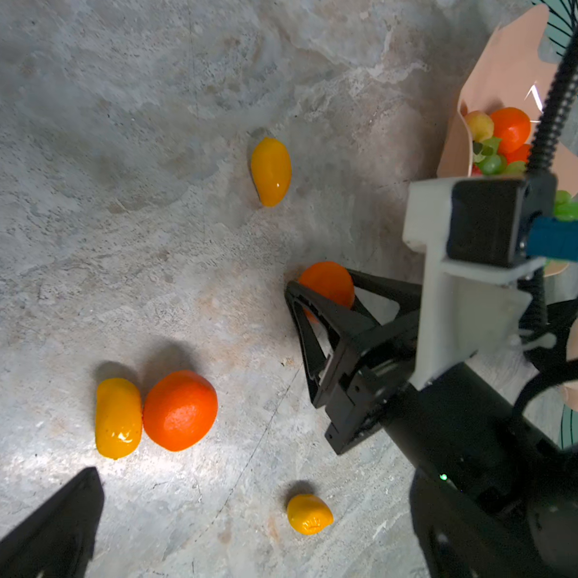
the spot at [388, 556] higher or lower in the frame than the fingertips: Lower.
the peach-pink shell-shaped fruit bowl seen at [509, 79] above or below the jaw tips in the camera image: Above.
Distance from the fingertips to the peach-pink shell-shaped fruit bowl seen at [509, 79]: 0.43 metres.
